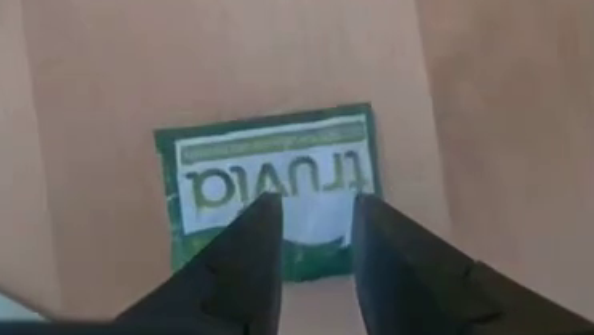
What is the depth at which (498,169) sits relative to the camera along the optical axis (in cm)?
12.5

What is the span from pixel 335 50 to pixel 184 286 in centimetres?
7.4

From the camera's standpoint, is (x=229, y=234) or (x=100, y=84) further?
(x=100, y=84)

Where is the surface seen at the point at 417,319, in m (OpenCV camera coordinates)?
(0.017, 0.022, 0.077)

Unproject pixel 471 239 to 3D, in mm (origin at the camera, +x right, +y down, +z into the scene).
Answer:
(40, 17, 124)

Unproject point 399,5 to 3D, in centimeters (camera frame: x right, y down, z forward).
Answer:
(2.4, -3.8, 12.2)

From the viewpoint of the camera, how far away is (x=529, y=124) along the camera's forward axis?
0.410 feet

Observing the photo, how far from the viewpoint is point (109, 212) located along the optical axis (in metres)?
0.117

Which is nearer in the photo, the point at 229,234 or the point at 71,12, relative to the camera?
the point at 229,234

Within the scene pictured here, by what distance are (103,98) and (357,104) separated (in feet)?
0.194

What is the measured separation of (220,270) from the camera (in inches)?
2.71

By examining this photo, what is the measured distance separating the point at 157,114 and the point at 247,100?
21mm

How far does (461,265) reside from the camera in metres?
0.075

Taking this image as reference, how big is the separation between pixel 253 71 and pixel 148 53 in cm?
2.5

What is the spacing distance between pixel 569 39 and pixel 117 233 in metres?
0.116

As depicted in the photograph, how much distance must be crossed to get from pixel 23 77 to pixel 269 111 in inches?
2.27

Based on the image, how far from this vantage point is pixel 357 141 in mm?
122

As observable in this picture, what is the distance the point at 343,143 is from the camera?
0.398 ft

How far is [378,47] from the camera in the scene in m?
0.122

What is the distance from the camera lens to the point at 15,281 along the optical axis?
11.6cm
